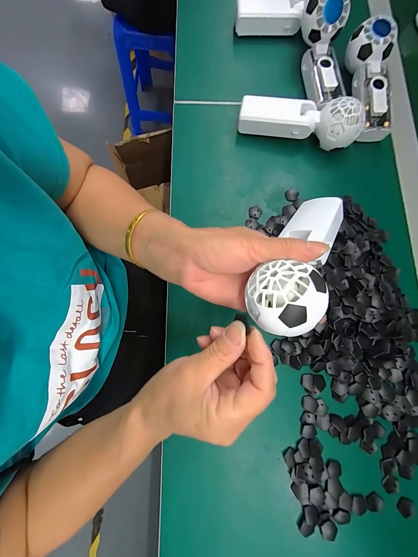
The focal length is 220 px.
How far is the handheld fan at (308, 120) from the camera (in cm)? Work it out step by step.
Edge pixels: (238, 122), (364, 124)
Real span ≈ 18.2 cm
Span in the image = sqrt((364 - 238)^2 + (124 - 122)^2) = 126 px
Depth = focal length * real span / span in the image = 220 * 18.2 / 126 = 31.8 cm
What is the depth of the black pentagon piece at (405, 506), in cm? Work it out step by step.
Edge pixels: (405, 497), (405, 518)
Real span ≈ 2.4 cm
Span in the image = 518 - 497 = 21 px
Depth = focal length * real span / span in the image = 220 * 2.4 / 21 = 25.1 cm
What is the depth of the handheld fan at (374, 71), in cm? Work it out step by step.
Edge pixels: (373, 16), (364, 143)
Real span ≈ 18.9 cm
Span in the image = sqrt((373 - 364)^2 + (143 - 16)^2) = 127 px
Depth = focal length * real span / span in the image = 220 * 18.9 / 127 = 32.7 cm
